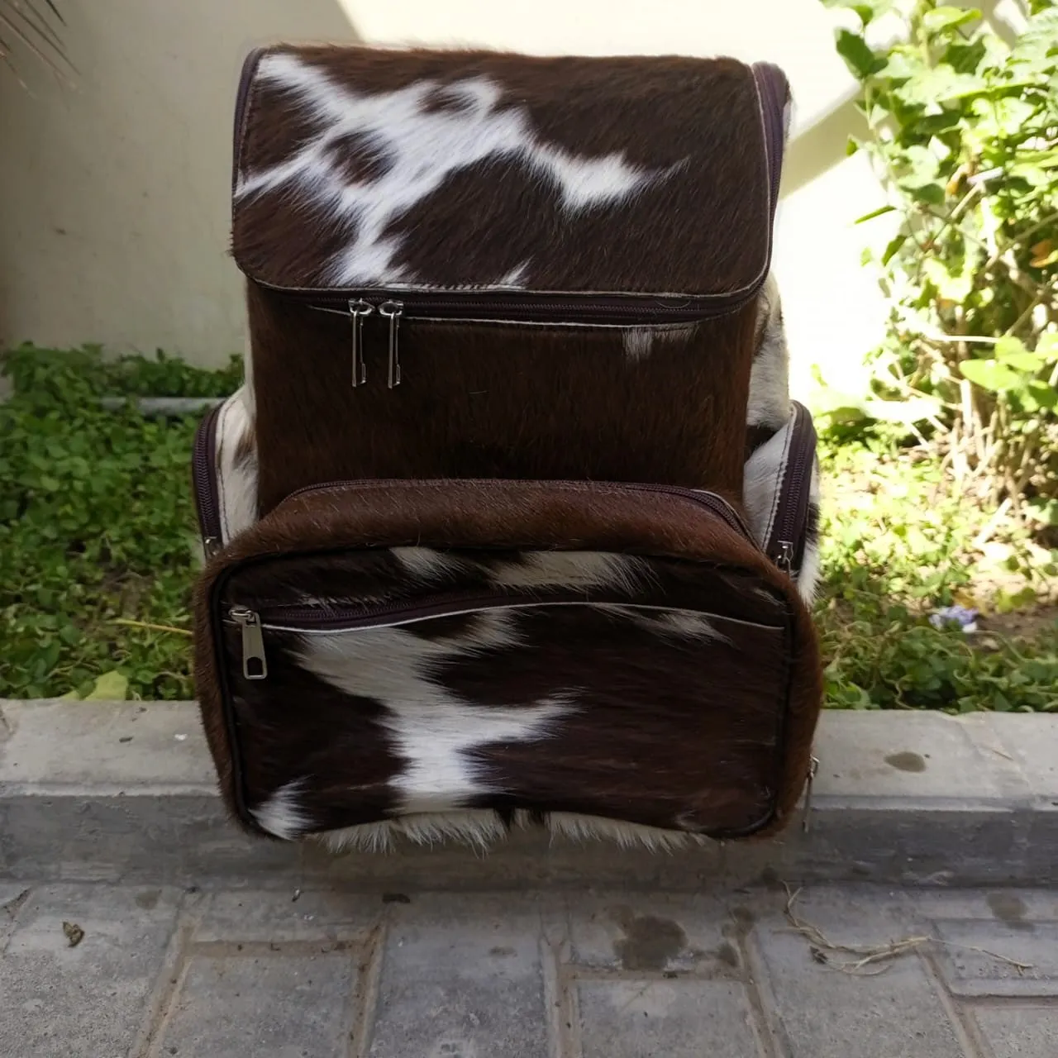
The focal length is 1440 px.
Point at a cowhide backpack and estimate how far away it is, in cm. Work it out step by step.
Position in the image: (511, 453)
Endpoints: (505, 59), (511, 821)
Span in the image = sqrt((511 - 505)^2 + (821 - 59)^2) = 762 px
True span ≈ 40.2 cm
Distance = focal length * true span / span in the image = 1440 * 40.2 / 762 = 76.0 cm
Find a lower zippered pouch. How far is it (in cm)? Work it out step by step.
Position in the image: (505, 662)
Endpoints: (196, 658), (818, 671)
Span in the image = sqrt((818 - 196)^2 + (671 - 658)^2) = 622 px
True span ≈ 32.5 cm
Distance = focal length * true span / span in the image = 1440 * 32.5 / 622 = 75.2 cm
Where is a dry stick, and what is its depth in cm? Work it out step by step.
Position in the image: (874, 949)
Endpoints: (792, 930), (1031, 968)
Span in the image = sqrt((1031 - 792)^2 + (968 - 930)^2) = 242 px
True span ≈ 14.8 cm
Distance = focal length * true span / span in the image = 1440 * 14.8 / 242 = 88.1 cm
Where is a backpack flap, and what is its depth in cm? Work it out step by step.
Position in the image: (503, 261)
Endpoints: (241, 265), (770, 253)
Span in the image = sqrt((770 - 241)^2 + (265 - 253)^2) = 529 px
True span ≈ 27.9 cm
Distance = focal length * true span / span in the image = 1440 * 27.9 / 529 = 75.9 cm
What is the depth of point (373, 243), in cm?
74.7
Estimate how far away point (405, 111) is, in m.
0.770
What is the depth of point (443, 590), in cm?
73.5
